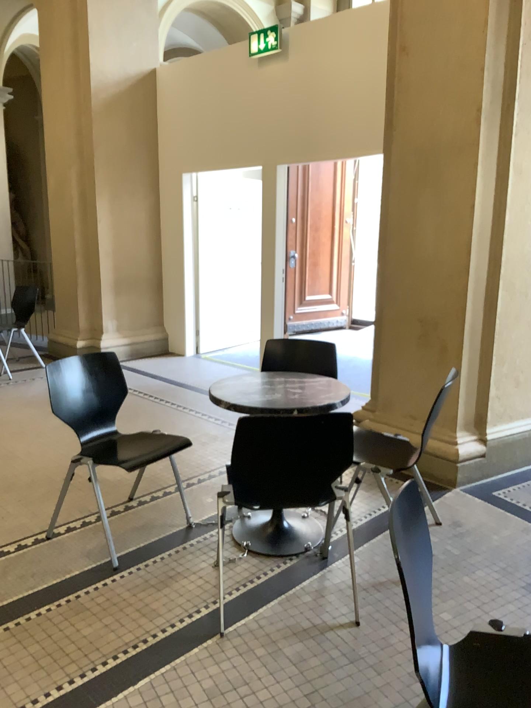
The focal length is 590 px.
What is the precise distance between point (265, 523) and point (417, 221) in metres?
1.88

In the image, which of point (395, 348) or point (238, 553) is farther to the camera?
point (395, 348)

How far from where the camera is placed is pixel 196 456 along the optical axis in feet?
12.4

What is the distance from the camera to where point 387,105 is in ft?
11.4

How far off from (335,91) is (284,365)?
2.76 m

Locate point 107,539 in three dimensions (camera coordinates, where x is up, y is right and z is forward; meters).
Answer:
(-0.81, -0.69, 2.56)

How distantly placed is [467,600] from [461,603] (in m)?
0.03

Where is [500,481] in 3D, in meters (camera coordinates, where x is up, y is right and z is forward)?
(-0.74, 1.34, 3.38)

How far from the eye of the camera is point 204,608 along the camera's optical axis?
7.41 feet

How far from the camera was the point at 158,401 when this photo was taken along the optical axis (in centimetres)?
477

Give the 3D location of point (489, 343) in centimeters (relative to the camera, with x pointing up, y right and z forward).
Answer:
(5, 128, 340)

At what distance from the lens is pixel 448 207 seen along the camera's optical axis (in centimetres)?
326

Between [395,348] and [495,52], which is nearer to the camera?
[495,52]

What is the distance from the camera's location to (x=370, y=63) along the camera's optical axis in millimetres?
4551

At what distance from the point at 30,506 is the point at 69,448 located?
2.64 feet

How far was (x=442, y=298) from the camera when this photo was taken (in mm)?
3363

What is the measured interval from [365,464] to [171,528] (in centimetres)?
98

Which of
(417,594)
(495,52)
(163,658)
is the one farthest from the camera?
(495,52)

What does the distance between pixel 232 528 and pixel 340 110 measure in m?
3.54

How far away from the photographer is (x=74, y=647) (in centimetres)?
205

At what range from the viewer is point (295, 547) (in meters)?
2.69

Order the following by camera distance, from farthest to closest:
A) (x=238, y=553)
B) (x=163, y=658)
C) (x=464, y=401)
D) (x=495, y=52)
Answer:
(x=464, y=401) > (x=495, y=52) > (x=238, y=553) > (x=163, y=658)

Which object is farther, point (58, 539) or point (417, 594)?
point (58, 539)
